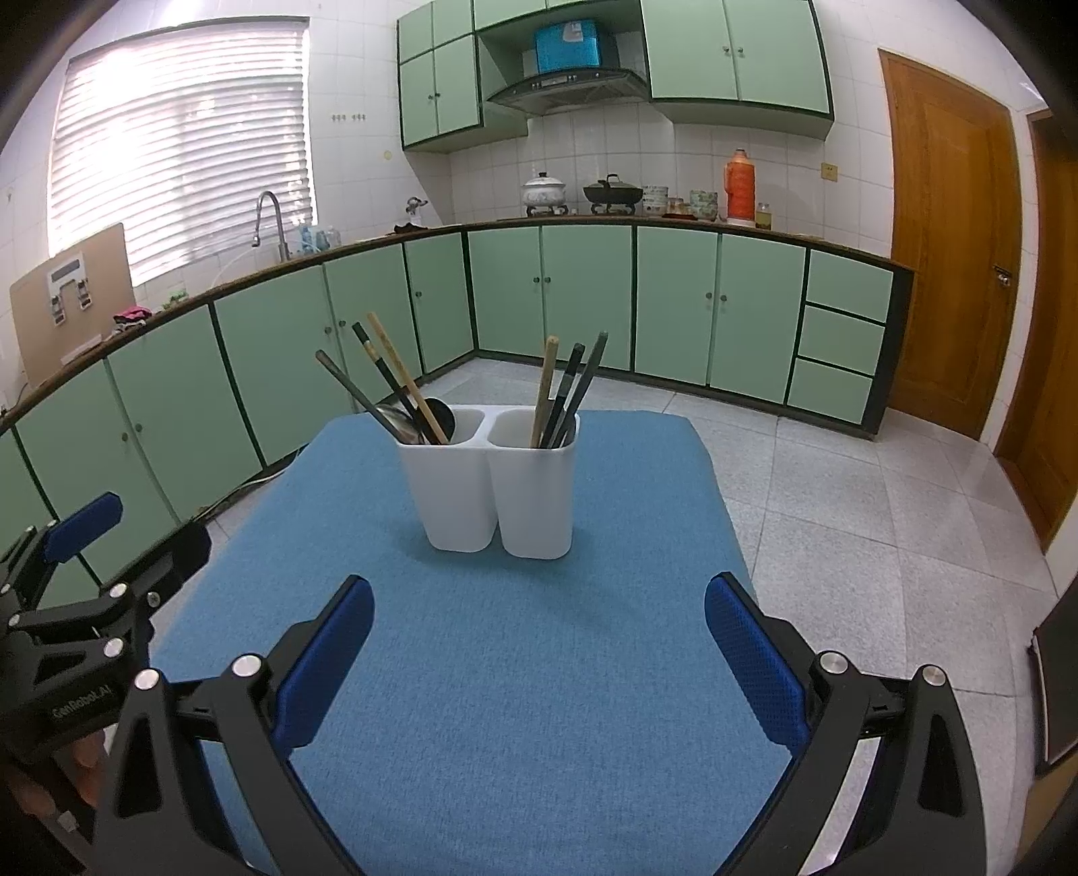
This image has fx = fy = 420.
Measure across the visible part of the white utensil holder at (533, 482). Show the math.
True size ≈ 13.6 cm
Edges: (525, 557), (531, 408)
Apparent size = √((531 - 525)² + (557 - 408)²) = 149 px
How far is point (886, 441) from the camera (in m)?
1.391
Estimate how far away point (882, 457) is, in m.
1.301
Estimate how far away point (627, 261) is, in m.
1.623
